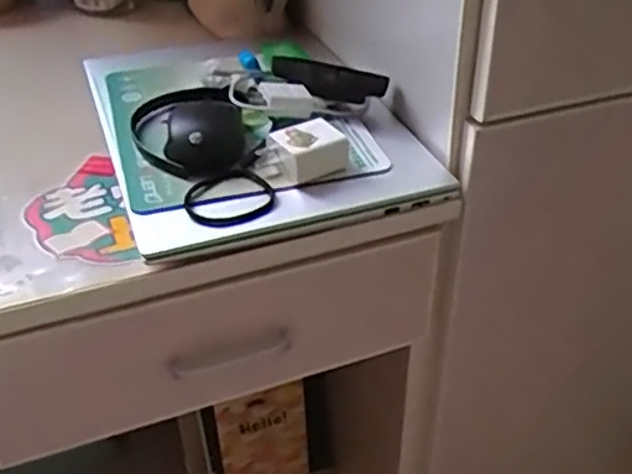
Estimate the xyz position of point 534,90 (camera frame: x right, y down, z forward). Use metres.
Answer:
(0.172, -0.115, 0.559)

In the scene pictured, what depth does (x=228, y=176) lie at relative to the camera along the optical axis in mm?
575

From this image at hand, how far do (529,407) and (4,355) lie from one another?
559 millimetres

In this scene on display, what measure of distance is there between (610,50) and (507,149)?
114 millimetres

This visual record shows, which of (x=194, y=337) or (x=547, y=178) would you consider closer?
(x=194, y=337)

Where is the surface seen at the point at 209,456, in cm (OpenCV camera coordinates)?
(-14.7, 30.4, 101.2)

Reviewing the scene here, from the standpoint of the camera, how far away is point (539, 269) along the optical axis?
0.734m

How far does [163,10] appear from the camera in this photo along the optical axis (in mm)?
935

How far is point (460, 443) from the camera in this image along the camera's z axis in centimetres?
78.9

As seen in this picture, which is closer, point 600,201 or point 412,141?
point 412,141

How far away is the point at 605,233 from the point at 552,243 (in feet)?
0.214

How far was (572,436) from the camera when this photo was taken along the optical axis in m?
0.881

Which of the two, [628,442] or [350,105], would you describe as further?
[628,442]

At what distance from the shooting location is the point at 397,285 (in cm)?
62.7

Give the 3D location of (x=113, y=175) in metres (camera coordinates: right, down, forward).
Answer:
(-0.169, -0.052, 0.613)

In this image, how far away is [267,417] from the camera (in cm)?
100.7

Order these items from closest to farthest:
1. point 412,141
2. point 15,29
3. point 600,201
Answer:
point 412,141 < point 600,201 < point 15,29

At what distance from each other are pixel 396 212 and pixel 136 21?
529 millimetres

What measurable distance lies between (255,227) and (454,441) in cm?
39.1

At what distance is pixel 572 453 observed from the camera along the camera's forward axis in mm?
913

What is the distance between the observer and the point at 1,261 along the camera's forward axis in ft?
1.764

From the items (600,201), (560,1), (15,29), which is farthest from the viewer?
(15,29)

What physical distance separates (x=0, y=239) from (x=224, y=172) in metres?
0.171
